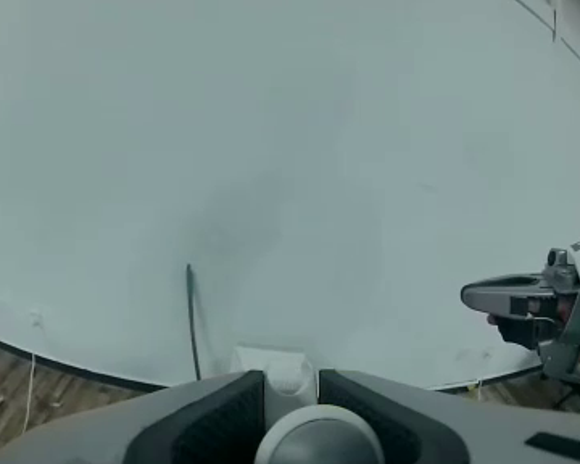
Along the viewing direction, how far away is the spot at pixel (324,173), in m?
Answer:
approximately 0.766 meters
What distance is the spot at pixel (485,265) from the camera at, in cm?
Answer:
approximately 93.0 centimeters
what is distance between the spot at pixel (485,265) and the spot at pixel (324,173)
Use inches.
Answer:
approximately 33.8 inches
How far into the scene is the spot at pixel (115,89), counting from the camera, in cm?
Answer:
approximately 61.2 centimeters
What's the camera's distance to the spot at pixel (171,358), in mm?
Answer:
approximately 923 millimeters
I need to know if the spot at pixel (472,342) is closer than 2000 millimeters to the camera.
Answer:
yes
